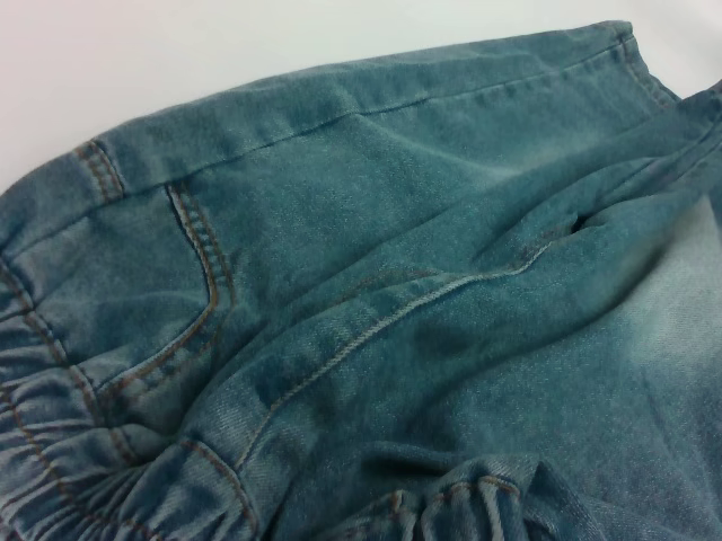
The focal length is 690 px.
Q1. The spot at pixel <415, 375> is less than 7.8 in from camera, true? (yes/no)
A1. no

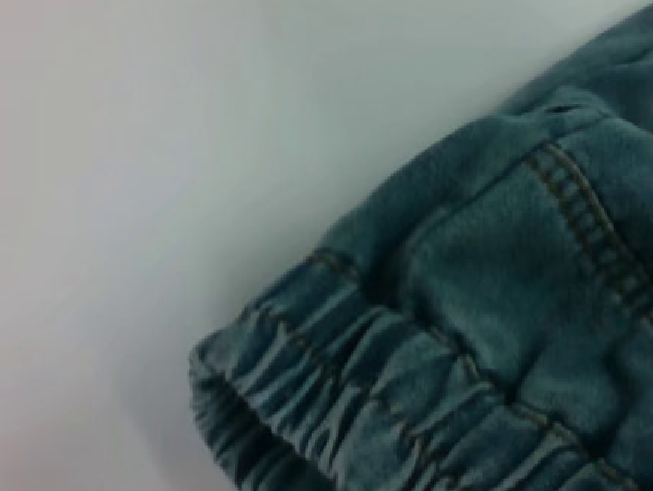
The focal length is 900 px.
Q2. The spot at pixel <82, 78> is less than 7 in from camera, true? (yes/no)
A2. no

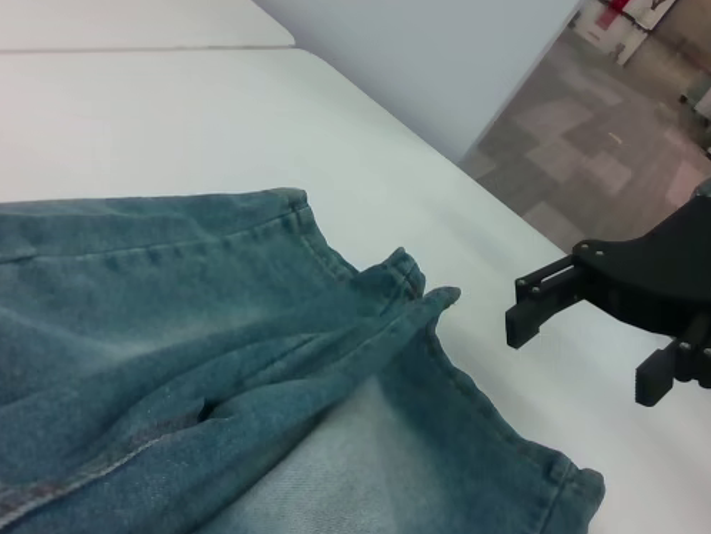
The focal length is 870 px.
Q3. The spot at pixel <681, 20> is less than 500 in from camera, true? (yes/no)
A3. yes

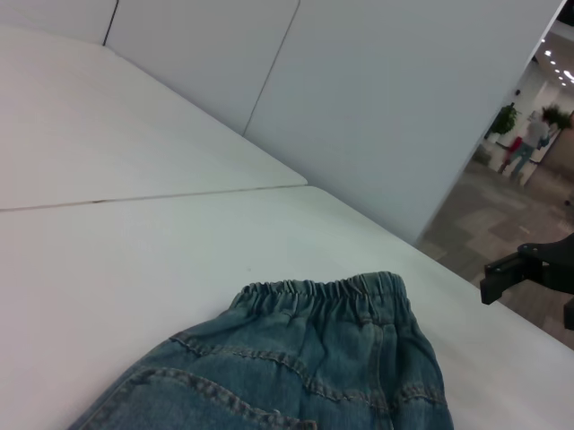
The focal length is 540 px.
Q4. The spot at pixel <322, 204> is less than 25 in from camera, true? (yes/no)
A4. no

